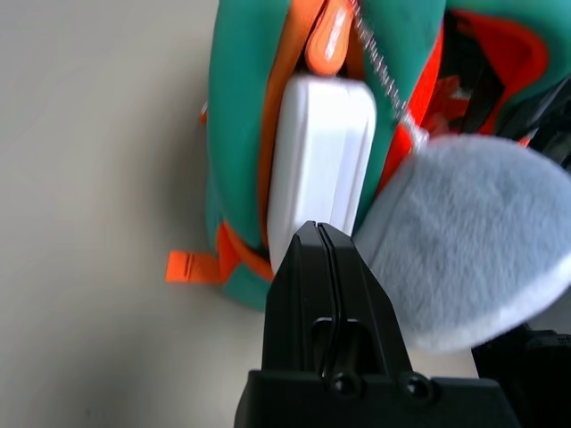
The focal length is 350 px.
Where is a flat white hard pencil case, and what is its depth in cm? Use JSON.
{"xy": [319, 166], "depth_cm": 12.1}
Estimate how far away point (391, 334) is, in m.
0.080
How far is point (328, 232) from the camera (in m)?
0.118
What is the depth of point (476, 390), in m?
0.063
